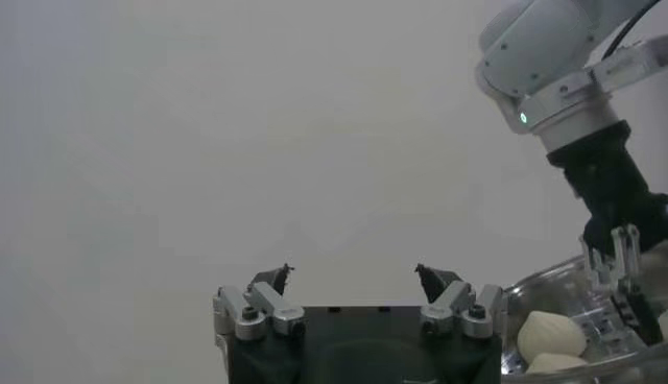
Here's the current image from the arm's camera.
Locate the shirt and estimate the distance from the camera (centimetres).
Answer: not in frame
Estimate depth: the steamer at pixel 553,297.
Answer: 46.5 centimeters
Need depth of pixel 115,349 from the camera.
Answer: 59.9 centimeters
